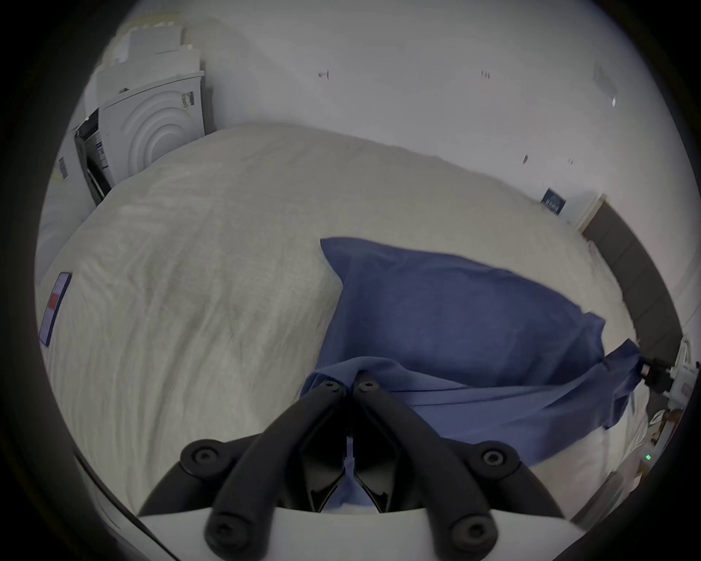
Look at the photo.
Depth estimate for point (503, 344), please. 213 millimeters
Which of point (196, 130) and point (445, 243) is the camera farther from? Point (196, 130)
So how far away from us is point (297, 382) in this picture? 169 millimeters
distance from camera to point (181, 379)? 142 millimeters
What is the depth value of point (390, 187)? 413 millimeters
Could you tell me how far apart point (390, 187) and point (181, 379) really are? 473 millimeters
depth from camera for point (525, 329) 226 millimeters
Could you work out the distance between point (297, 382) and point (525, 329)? 307 millimeters
